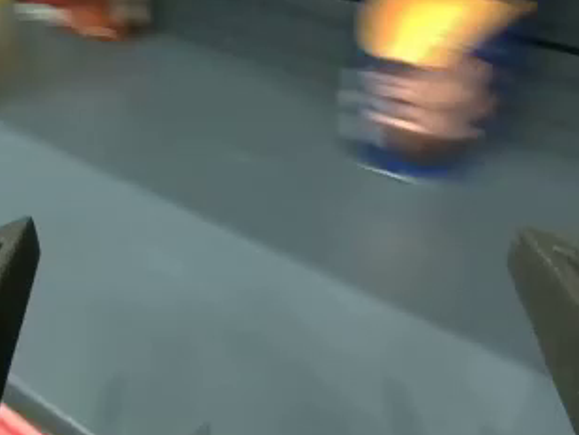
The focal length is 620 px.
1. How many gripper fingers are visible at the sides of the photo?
Two.
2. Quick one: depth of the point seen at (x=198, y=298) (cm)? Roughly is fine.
Roughly 28 cm from the viewpoint.
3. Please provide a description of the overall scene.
The photo shows a blurred view of a grey surface with a lighter and a darker region. A blue, yellow and brown object appears toward the upper right, and something reddish-orange is partly visible at the upper left. Dark gripper fingers appear at the left and right edges.
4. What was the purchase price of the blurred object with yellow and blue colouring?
The photo cannot show its price.
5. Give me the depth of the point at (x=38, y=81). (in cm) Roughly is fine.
Looks like 42 cm.
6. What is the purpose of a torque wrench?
A torque wrench is used to tighten fasteners to a specified torque.
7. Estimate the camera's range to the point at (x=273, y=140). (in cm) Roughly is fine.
Close to 38 cm.
